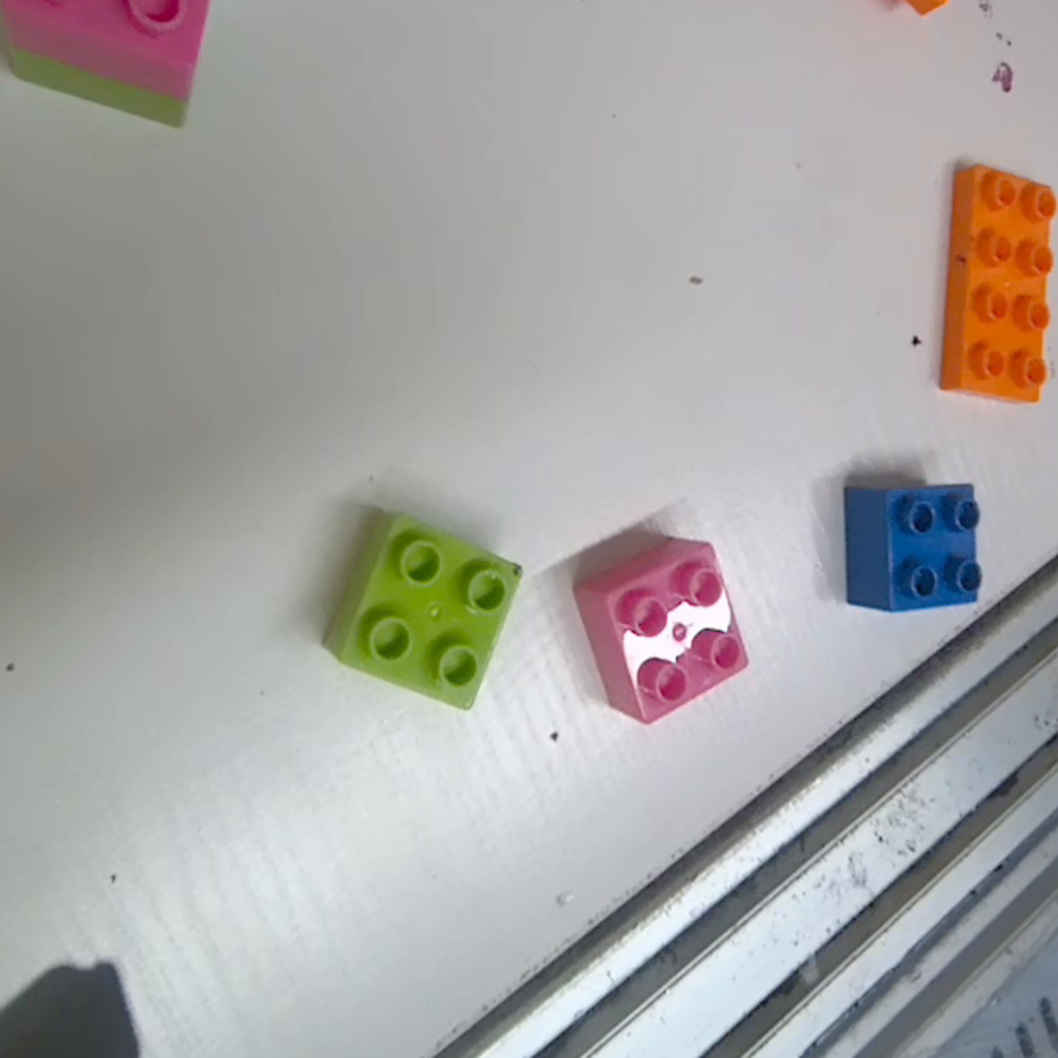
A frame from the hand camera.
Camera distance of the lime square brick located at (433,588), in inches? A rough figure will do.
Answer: 9 in.
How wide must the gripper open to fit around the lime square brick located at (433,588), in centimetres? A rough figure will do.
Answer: 3 cm.
